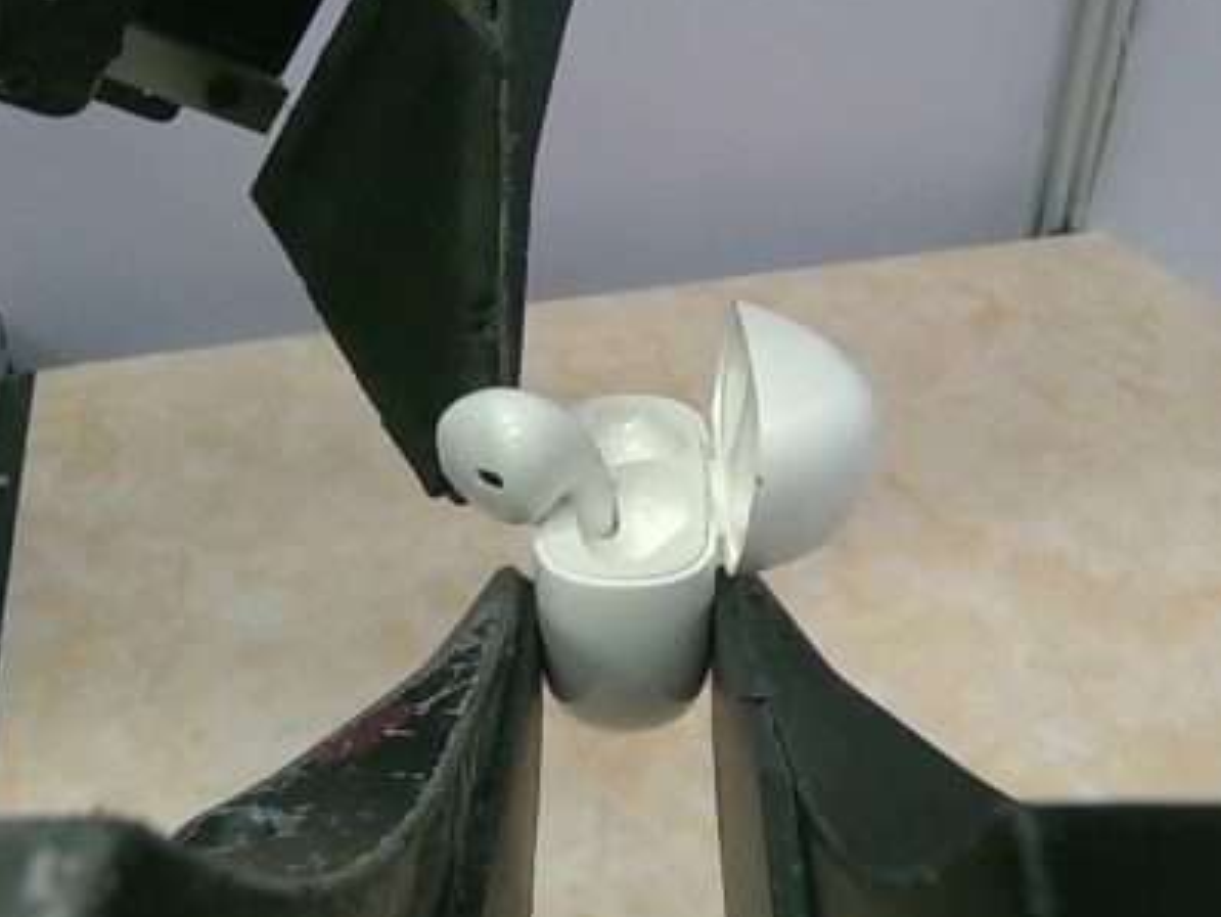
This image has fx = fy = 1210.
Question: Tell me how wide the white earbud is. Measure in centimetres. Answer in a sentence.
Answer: To fit around the white earbud, the fingers should spread 1.9 cm.

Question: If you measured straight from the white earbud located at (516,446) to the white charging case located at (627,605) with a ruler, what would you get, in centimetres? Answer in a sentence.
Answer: Taking depth into account, the white earbud and the white charging case are 2.1 cm apart.

